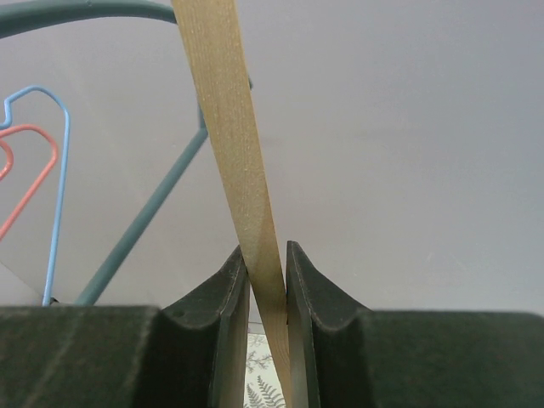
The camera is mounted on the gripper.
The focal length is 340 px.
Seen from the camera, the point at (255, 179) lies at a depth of 0.093 m.
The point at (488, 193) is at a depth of 0.332 m.
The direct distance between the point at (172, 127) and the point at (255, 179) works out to 0.296 m.
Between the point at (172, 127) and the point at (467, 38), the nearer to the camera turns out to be the point at (467, 38).
